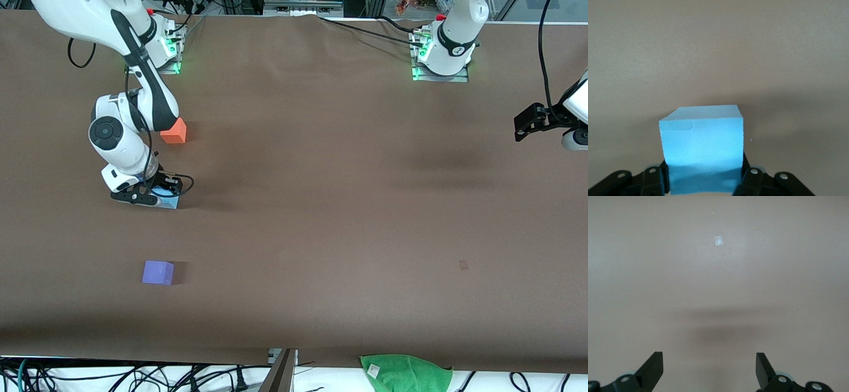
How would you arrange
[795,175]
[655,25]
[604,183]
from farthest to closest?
[795,175]
[655,25]
[604,183]

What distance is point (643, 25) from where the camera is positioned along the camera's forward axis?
17.5cm

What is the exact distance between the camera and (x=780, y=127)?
0.188 meters

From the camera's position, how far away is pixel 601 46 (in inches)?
6.97

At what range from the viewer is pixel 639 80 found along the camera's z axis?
7.14 inches

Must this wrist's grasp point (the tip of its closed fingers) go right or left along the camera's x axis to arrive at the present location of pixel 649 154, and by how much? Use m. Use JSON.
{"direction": "left", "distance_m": 0.075}

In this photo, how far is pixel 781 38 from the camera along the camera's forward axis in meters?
0.178

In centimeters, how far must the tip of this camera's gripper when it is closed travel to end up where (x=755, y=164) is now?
6.4

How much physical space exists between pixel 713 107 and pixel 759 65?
7.1 cm

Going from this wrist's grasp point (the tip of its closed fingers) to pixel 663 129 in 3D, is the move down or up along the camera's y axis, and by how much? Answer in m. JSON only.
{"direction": "up", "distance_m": 0.038}

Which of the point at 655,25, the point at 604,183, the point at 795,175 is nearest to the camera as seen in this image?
the point at 604,183

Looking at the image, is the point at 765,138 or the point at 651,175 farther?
the point at 765,138

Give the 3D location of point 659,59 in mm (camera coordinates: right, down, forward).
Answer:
(-68, -45, 179)

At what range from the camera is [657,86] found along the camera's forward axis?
182 millimetres

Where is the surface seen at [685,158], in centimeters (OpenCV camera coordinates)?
(-2.5, 4.4, 11.7)

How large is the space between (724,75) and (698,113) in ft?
0.208

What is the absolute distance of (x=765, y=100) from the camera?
0.185m

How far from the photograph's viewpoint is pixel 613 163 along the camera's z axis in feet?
0.629

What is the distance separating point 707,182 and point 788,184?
5.8cm

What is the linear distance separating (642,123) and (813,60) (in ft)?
0.698

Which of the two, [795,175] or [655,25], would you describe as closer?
[655,25]

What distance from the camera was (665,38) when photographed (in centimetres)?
17.7

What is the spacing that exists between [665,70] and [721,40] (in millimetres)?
72

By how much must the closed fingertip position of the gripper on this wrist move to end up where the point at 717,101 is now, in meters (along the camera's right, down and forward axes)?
(0.008, -0.056, 0.021)

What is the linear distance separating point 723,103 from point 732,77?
31 millimetres

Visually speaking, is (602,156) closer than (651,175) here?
No

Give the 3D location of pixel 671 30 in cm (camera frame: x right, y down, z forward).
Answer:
(-5.4, -7.7, 17.6)
